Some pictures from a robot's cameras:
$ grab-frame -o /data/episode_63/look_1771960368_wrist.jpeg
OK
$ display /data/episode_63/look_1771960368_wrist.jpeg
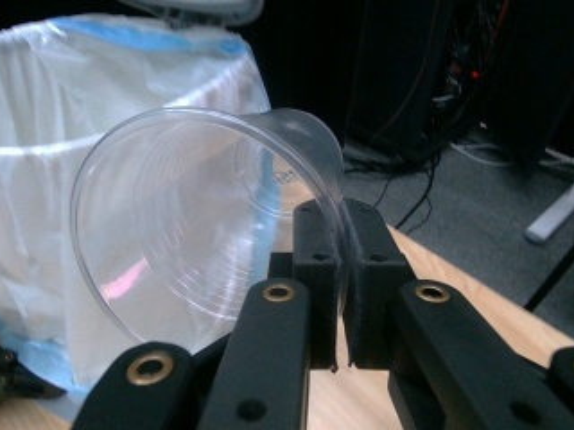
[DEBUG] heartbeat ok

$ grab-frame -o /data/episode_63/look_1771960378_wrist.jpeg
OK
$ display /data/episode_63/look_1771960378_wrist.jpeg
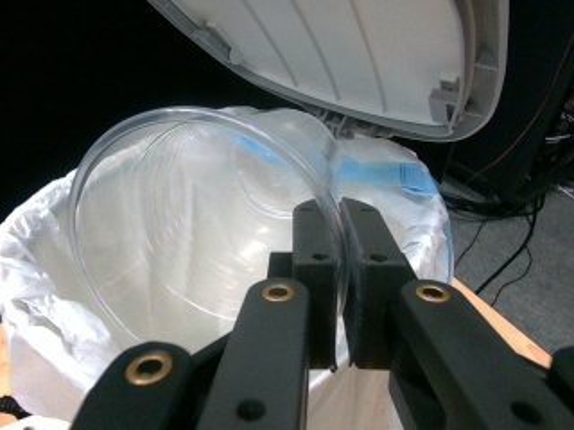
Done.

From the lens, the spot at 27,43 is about 3 ft away.
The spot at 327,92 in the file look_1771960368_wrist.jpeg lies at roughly 4 ft from the camera.
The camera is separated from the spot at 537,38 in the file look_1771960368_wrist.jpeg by 5 ft.
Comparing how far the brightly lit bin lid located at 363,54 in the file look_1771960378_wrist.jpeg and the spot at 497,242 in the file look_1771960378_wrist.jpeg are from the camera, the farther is the spot at 497,242 in the file look_1771960378_wrist.jpeg.
